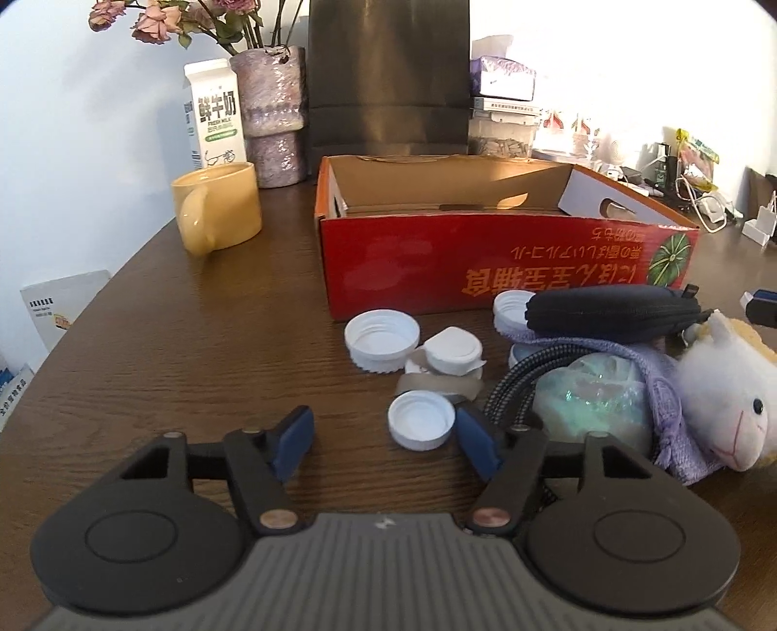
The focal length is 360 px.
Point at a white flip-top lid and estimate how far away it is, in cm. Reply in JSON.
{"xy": [454, 351], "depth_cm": 17.6}
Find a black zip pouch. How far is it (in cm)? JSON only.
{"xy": [612, 313], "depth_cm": 14.3}
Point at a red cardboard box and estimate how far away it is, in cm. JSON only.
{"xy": [486, 267], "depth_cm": 22.2}
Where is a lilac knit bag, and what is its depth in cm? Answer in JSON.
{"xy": [661, 403], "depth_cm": 10.1}
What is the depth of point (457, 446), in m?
0.15
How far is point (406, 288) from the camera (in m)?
0.23
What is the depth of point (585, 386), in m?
0.12
